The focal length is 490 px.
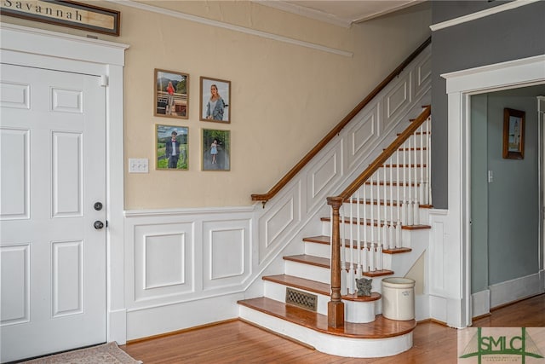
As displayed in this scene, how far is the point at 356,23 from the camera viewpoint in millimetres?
5355

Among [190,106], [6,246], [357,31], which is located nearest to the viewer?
[6,246]

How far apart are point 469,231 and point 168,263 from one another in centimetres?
264

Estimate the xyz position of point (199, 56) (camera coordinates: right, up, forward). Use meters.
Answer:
(-0.62, 1.07, 4.20)

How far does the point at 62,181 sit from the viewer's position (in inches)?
140

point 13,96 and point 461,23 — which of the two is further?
point 461,23

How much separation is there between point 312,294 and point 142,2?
271cm

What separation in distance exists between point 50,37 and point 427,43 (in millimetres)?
4230

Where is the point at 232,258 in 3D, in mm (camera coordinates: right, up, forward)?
(-364, -690, 4406)

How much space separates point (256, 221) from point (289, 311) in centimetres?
90

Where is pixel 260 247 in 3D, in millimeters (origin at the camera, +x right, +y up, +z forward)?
(-116, -615, 4594)

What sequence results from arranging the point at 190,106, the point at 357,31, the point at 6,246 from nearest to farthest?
the point at 6,246 → the point at 190,106 → the point at 357,31

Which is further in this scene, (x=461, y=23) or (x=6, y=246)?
(x=461, y=23)

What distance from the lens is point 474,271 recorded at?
4516 mm

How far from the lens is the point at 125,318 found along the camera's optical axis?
379 centimetres

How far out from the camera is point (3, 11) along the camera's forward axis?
327cm

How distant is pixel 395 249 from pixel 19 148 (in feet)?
9.95

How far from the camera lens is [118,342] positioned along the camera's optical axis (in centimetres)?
375

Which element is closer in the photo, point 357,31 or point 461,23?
point 461,23

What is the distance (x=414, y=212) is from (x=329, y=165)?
106 cm

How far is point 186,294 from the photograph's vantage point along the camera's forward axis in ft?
13.5

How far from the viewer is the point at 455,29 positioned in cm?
432

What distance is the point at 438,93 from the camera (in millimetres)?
4449
